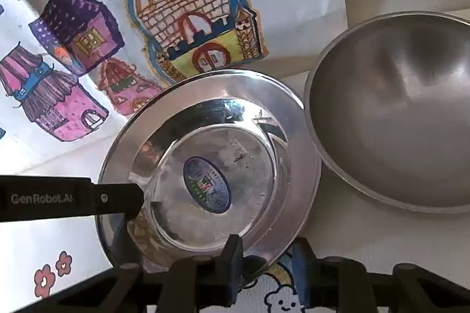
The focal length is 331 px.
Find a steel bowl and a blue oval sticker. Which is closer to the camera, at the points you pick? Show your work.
Steel bowl: pixel (424, 114), depth ≈ 16.4 cm
Blue oval sticker: pixel (207, 188), depth ≈ 21.0 cm
Compare the depths: 16.4 < 21.0
Answer: steel bowl
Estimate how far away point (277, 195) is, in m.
0.18
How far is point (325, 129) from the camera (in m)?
0.16
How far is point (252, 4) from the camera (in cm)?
19.2
